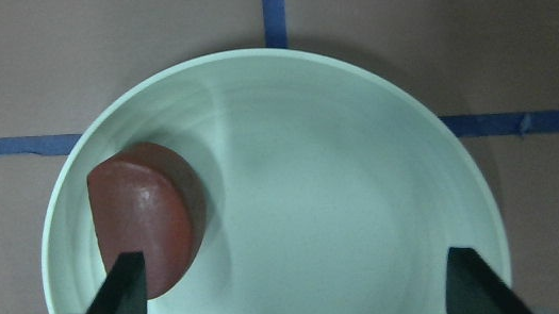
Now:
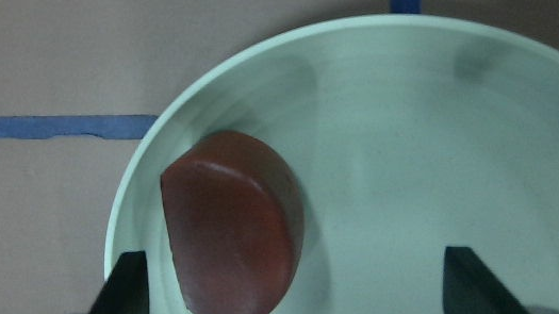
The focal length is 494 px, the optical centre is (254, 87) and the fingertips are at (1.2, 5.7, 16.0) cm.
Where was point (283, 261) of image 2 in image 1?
[186, 238]
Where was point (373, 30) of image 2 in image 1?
[251, 60]
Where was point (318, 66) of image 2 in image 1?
[212, 88]
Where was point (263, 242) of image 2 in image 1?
[170, 224]
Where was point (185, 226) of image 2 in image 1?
[108, 216]
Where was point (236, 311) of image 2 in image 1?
[152, 282]
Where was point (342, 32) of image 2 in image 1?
[224, 61]
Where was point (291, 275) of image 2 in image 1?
[194, 250]
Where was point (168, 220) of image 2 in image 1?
[94, 213]
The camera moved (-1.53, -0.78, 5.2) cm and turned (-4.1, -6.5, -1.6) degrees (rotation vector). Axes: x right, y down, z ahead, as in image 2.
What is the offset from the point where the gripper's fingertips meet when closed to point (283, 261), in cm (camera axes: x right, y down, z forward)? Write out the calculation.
In image 1: (186, 238)
Lens distortion: small
Without the rotation = (186, 238) rotated by (4.1, 6.5, 1.6) degrees = (240, 198)
Parallax in y = 198 - 261 = -63 px
Pixels from centre = 198 - 87 = 111 px
Depth = (focal length · move down - pixels from centre · move ahead) / parallax = (494 · (-0.78) - 111 · 5.2) / (-63) = (-385.32 - 577.2) / (-63) = -962.52 / (-63) = 15.3 cm
Right of the camera = (x - centre x) · depth / focal length = (283 - 254) · 15.3 / 494 = 0.9 cm
Down from the camera = (y - centre y) · depth / focal length = (261 - 87) · 15.3 / 494 = 5.4 cm
From the fingertips = (right, down, depth) - fingertips = (0.9, 5.4, 15.3) - (1.2, 5.7, 16.0) = (-0.3, -0.3, -0.7) cm
If I closed now, would that point be between the fingertips? yes
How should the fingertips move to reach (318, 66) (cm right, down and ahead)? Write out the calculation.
In image 1: (212, 88)
Lens distortion: small
Without the rotation = (212, 88) rotated by (4.1, 6.5, 1.6) degrees = (269, 52)
Parallax in x = 269 - 318 = -49 px
Pixels from centre = 269 - 254 = 15 px
Depth = (focal length · move right - pixels from centre · move ahead) / parallax = (494 · (-1.53) - 15 · 5.2) / (-49) = (-755.82 - 78) / (-49) = -833.82 / (-49) = 17.0 cm
Right of the camera = (x - centre x) · depth / focal length = (318 - 254) · 17.0 / 494 = 2.2 cm
Down from the camera = (y - centre y) · depth / focal length = (66 - 87) · 17.0 / 494 = -0.7 cm
From the fingertips = (right, down, depth) - fingertips = (2.2, -0.7, 17.0) - (1.2, 5.7, 16.0) = (1.0, -6.4, 1.0) cm
If I closed now, would that point be between the fingertips? no
